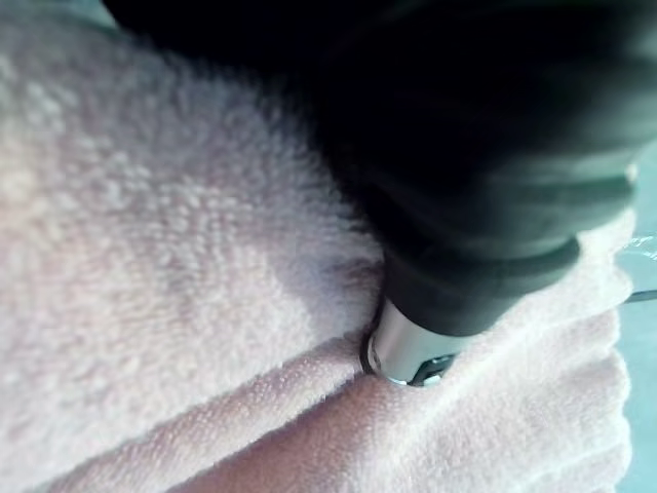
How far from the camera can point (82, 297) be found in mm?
78

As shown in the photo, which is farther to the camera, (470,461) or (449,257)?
(470,461)

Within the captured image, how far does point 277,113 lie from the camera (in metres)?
0.08

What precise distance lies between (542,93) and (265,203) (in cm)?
6.5

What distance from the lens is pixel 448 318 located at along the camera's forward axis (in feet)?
0.27

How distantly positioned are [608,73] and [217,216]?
0.08 m

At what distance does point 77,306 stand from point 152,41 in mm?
65

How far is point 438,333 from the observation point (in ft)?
0.27

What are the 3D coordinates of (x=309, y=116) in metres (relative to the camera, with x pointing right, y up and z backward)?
(-0.007, 0.035, -0.078)

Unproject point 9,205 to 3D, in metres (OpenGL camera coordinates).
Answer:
(-0.069, 0.011, -0.065)

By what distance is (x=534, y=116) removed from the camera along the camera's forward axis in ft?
0.17

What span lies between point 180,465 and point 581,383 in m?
0.14

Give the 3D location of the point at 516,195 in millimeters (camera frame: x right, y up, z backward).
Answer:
(35, 12, -61)

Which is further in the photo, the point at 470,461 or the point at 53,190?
the point at 470,461

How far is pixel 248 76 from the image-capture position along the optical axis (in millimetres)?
72

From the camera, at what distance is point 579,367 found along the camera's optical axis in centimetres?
11.7

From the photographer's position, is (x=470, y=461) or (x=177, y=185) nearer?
(x=177, y=185)

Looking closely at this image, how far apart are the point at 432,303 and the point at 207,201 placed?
6.5 centimetres

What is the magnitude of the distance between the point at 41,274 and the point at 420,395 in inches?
4.07

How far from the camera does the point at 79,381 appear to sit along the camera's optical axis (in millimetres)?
84

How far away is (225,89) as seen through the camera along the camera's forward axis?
72 millimetres
